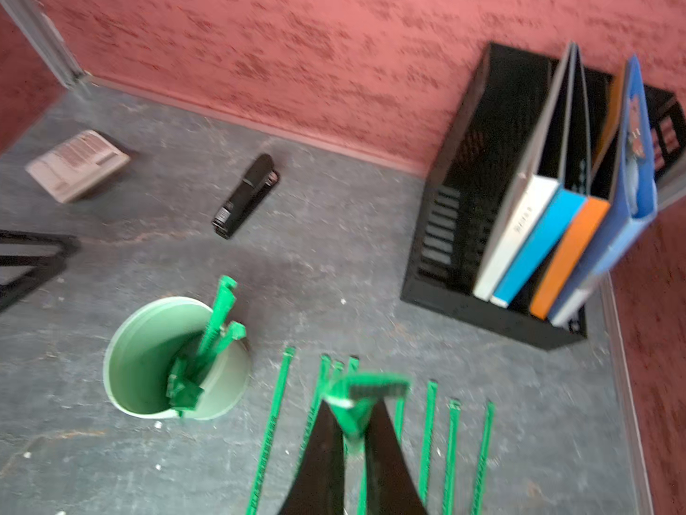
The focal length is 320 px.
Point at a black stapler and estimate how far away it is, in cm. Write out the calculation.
Location: (261, 177)
Opposite edges: (216, 230), (273, 162)
Span in pixels = √((273 - 216)² + (230 - 162)²) = 89 px
Real span ≈ 14.5 cm
Distance = focal length · real span / span in pixels = 320 · 14.5 / 89 = 52.1 cm
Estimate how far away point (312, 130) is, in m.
0.671
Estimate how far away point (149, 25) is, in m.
0.566
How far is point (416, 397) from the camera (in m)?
0.460
